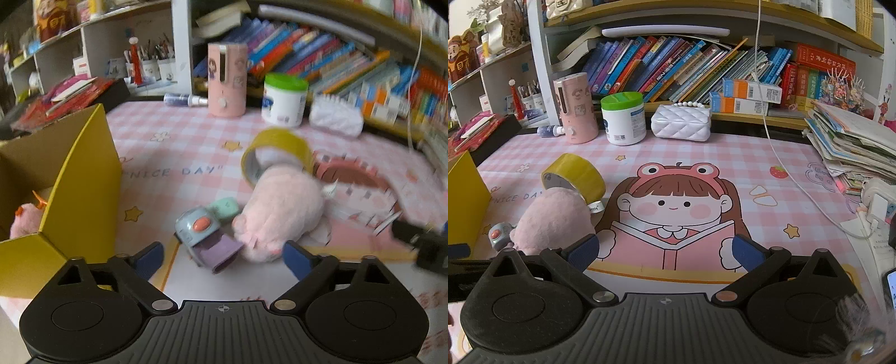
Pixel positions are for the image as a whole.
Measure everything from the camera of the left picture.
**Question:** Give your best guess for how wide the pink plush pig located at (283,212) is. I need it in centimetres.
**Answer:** 6.3 cm

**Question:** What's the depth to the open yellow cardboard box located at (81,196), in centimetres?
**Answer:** 15.5 cm

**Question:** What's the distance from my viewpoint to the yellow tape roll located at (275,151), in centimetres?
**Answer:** 23.7 cm

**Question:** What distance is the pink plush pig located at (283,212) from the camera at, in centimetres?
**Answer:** 17.4 cm

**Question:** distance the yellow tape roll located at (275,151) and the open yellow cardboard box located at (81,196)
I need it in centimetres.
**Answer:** 21.2 cm

